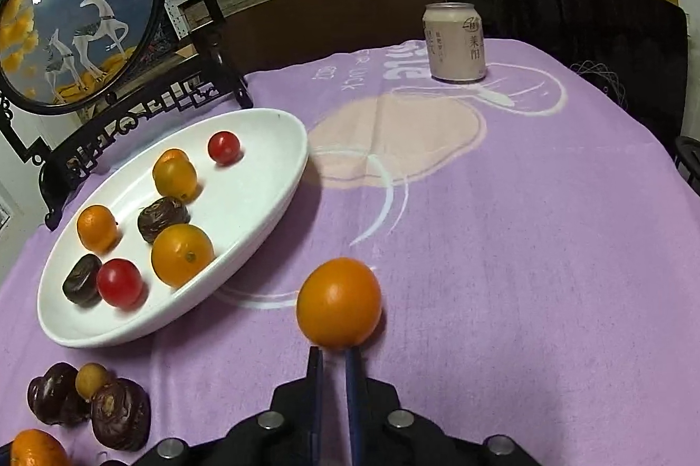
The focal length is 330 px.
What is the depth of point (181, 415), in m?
0.13
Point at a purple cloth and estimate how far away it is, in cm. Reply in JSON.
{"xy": [550, 247], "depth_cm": 13.4}
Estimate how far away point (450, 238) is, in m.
0.16
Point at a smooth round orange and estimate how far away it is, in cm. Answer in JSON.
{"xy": [339, 302], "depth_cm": 11.7}
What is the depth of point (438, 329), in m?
0.13
